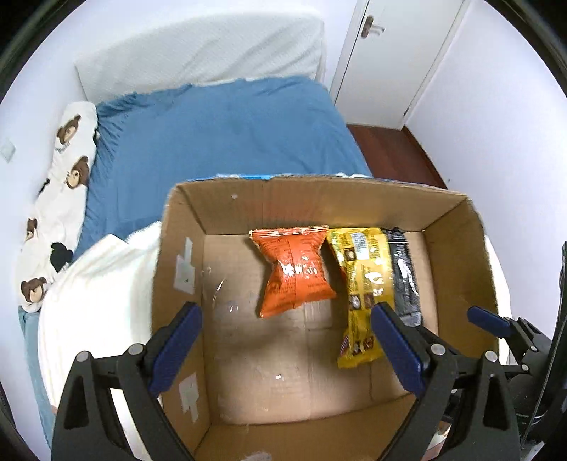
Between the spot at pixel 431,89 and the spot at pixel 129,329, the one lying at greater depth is the spot at pixel 431,89.
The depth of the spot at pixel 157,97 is 29 inches.
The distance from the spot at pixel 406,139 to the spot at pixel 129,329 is 88 inches.
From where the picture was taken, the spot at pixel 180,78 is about 31 inches away.
